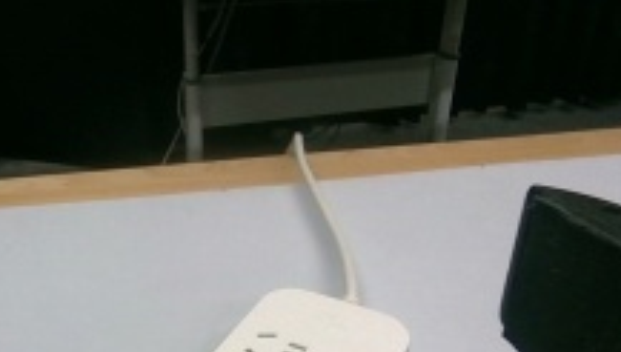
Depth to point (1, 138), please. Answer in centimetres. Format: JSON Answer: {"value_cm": 203.0}
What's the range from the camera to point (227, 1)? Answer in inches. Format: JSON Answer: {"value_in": 89.1}
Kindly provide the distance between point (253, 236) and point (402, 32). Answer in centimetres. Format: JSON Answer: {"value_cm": 221.6}
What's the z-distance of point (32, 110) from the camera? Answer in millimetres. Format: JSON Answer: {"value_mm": 2027}
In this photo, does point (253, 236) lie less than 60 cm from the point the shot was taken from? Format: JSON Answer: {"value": true}
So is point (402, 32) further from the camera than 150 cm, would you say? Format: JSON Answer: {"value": true}
